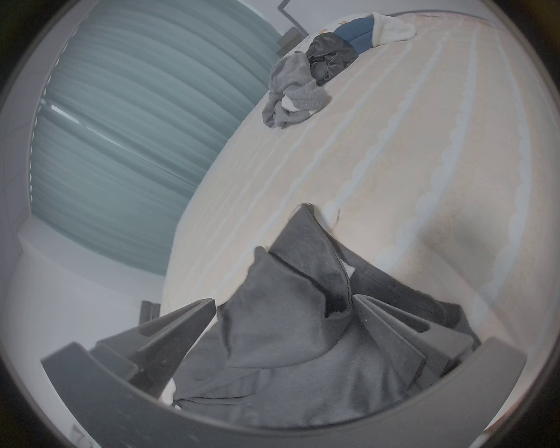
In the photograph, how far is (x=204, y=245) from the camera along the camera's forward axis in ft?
1.418

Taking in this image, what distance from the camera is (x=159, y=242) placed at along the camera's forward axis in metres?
1.673

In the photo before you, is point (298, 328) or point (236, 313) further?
point (236, 313)

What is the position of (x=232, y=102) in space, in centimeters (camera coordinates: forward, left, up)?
(113.1, 43.7, 112.5)

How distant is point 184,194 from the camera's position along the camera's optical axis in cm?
144.6

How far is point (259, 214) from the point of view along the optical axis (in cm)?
26.1

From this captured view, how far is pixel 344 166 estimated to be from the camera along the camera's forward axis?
0.167 metres

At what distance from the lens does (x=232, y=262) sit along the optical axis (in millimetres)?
267

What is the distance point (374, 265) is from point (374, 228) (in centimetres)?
3.2

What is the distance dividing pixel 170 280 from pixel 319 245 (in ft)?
3.137

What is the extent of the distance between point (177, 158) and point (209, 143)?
0.356 metres

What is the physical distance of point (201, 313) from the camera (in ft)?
0.236

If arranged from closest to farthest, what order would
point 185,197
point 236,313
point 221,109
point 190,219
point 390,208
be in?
point 390,208 < point 236,313 < point 190,219 < point 221,109 < point 185,197

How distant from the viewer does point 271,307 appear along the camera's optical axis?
157 mm

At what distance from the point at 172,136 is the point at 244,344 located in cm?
166.2

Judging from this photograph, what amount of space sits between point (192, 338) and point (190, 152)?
5.328 feet

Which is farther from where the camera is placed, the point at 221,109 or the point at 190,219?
the point at 221,109

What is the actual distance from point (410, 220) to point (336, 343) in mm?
115

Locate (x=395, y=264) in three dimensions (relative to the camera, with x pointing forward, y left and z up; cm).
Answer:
(9.7, -8.9, -3.1)

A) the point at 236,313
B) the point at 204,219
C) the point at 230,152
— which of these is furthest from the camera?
the point at 230,152

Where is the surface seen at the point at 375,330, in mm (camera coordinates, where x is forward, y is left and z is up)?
(61, -51, -56)

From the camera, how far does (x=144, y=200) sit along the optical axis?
131.3 centimetres

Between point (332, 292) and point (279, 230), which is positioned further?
point (279, 230)
